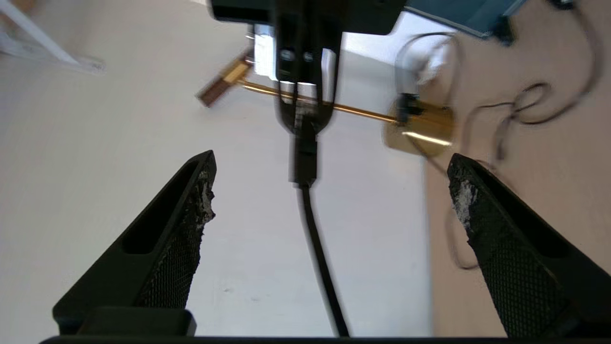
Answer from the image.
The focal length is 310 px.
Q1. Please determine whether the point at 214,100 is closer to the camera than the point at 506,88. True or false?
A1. false

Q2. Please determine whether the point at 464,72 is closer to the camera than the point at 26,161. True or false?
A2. false

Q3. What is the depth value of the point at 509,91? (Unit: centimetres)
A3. I'd say 51.2 centimetres.

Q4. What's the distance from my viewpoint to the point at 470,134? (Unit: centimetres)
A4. Around 58.1 centimetres.

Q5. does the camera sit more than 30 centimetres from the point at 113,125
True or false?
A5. true

